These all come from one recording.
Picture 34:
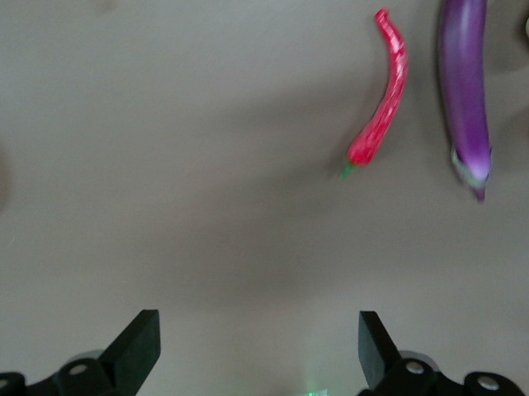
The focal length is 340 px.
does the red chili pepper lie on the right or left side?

Right

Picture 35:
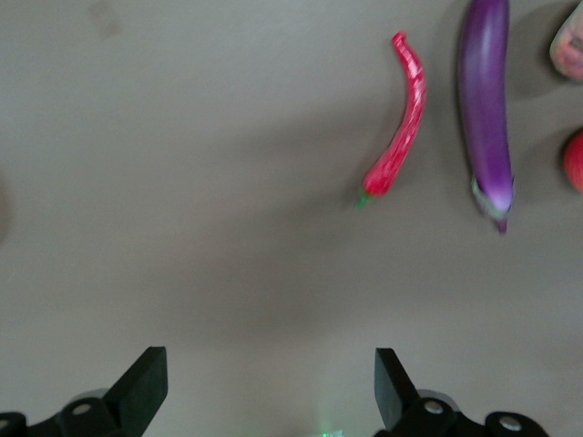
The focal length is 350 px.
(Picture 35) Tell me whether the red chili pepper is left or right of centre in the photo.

Right

